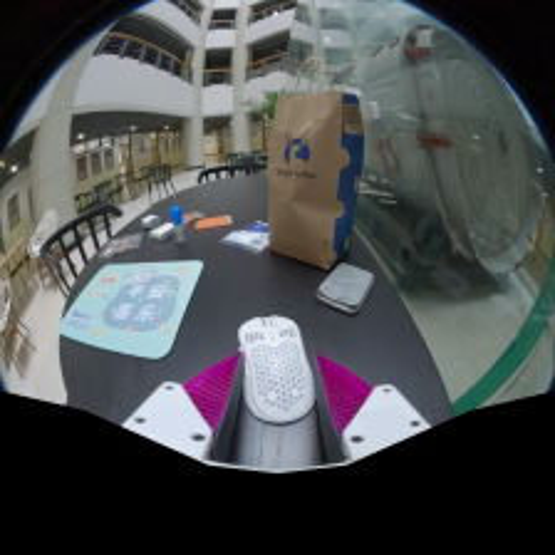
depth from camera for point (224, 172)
The depth is 1611 millimetres.
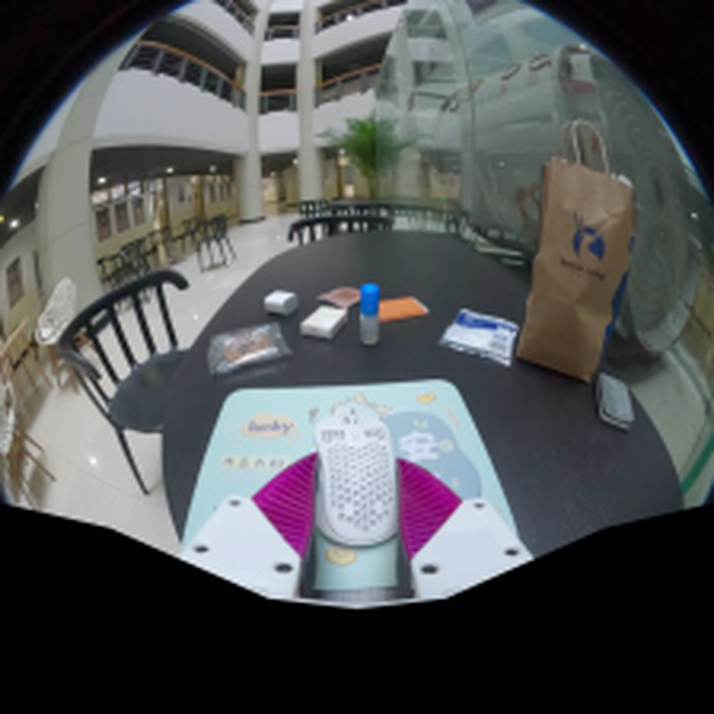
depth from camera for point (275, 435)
The depth is 256 millimetres.
